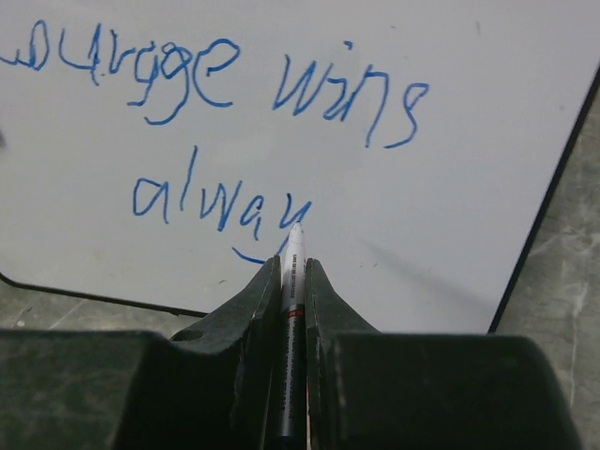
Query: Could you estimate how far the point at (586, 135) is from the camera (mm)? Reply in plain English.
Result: Seen from the camera, the point at (586, 135) lies at a depth of 362 mm.
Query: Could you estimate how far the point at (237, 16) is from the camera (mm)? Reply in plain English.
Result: Seen from the camera, the point at (237, 16) lies at a depth of 220 mm.
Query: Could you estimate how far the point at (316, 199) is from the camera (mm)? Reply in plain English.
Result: Seen from the camera, the point at (316, 199) lies at a depth of 262 mm.
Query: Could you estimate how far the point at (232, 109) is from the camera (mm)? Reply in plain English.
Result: Seen from the camera, the point at (232, 109) lies at a depth of 241 mm.
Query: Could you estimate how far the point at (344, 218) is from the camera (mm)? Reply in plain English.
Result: Seen from the camera, the point at (344, 218) lies at a depth of 266 mm.
